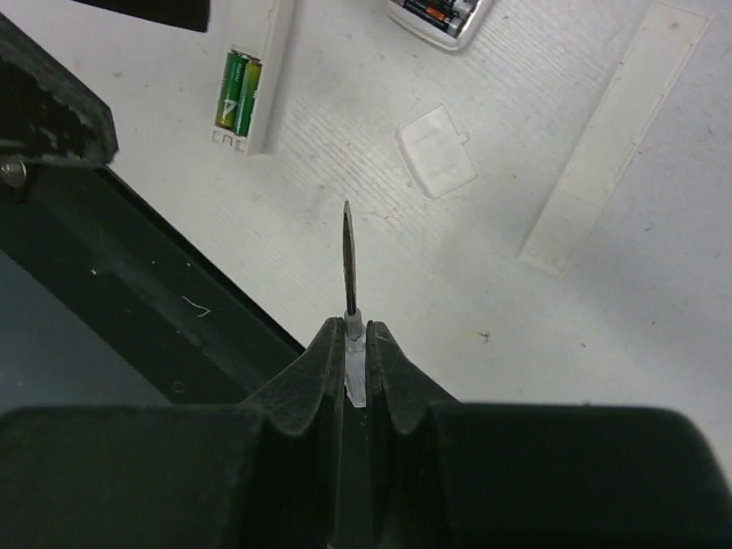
Taking depth into account, the surface at <181, 372> and the surface at <651, 140> are 0.383 m apart.
From the viewpoint of this photo, the surface at <443, 280> is 0.299 m away.
The surface at <564, 370> lies at a distance from the surface at <410, 42> of about 0.226 m.
The surface at <112, 135> appears at a camera distance of 0.084 m.
The z-distance from the camera to the surface at <172, 284> is 0.367 m.
In camera coordinates, the surface at <564, 370> has a depth of 0.293 m.
From the viewpoint of this photo, the surface at <410, 42> is 0.261 m away.
Checking the surface at <181, 372> against the surface at <651, 140>, the one with less depth is the surface at <651, 140>.
